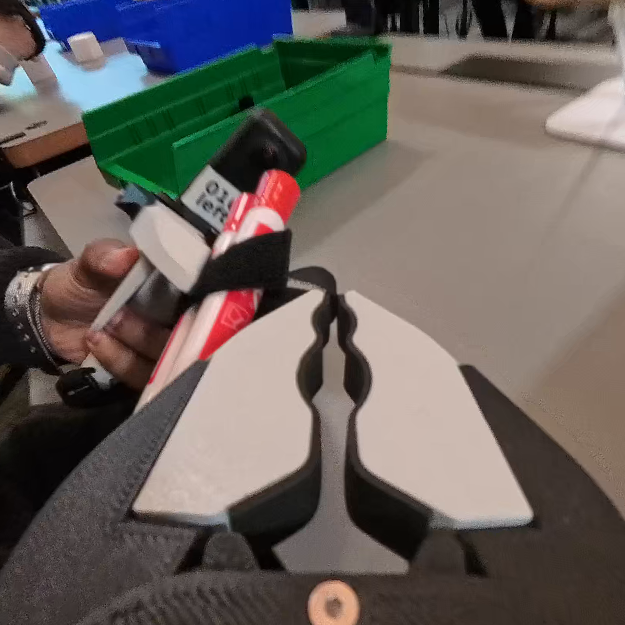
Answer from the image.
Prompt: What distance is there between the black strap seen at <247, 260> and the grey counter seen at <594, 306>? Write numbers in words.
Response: ten inches

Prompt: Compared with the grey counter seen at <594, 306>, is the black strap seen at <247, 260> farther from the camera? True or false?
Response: false

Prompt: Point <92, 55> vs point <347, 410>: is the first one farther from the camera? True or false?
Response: true

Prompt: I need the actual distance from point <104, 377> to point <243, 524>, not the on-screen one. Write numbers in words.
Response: eight inches

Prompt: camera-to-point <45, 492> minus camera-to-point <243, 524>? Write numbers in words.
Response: ten inches

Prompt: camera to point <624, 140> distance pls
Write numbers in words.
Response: sixteen inches

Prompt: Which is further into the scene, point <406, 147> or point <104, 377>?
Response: point <406, 147>

